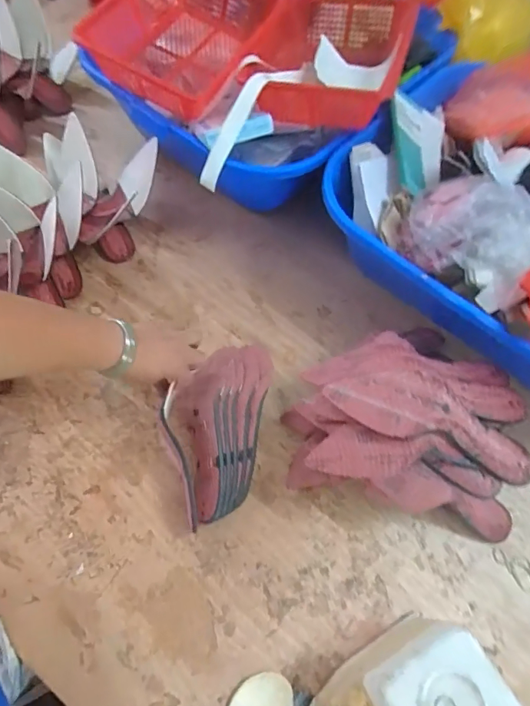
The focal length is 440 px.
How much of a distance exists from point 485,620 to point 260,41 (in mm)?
959

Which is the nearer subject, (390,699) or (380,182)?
(390,699)

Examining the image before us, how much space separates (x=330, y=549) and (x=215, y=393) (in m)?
0.26

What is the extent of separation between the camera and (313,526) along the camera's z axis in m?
0.58

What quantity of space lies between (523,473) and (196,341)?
17.12 inches

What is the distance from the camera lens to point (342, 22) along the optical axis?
0.84 meters

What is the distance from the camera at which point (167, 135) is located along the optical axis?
72.4 cm

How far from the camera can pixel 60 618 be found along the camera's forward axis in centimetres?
50.3

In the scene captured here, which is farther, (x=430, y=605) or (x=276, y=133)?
(x=276, y=133)

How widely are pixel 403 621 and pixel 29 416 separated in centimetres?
57.7

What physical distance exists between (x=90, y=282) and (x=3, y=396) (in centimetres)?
23.5

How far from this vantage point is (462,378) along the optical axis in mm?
579

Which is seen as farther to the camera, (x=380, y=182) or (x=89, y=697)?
(x=380, y=182)

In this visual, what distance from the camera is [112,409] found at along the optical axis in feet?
2.08

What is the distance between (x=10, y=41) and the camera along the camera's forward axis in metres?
0.88

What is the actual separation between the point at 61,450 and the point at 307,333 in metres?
0.42

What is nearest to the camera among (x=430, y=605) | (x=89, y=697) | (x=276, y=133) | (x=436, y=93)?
(x=89, y=697)

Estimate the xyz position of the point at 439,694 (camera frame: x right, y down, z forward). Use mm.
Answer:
(165, 324, 401)

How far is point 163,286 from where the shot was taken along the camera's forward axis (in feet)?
2.49

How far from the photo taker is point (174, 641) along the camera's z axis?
0.50m

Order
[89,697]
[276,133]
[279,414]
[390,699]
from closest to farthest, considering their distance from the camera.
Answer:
[390,699], [89,697], [279,414], [276,133]

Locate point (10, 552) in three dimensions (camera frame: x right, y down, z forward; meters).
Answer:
(-0.323, 0.254, 0.526)

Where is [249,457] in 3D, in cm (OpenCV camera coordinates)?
(-2.2, 14.2, 58.1)
